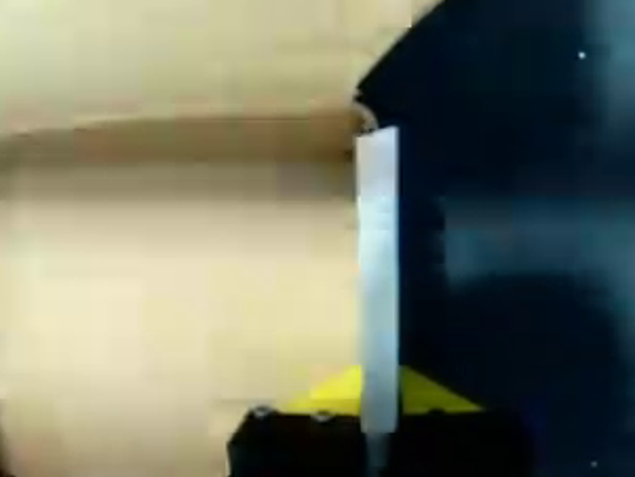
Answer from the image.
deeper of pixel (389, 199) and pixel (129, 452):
pixel (129, 452)
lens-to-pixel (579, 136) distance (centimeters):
9.4
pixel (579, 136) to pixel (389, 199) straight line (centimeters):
6.2
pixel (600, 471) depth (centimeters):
10.5
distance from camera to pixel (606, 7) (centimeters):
8.7
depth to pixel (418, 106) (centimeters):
10.1
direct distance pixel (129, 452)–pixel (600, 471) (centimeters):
15.1
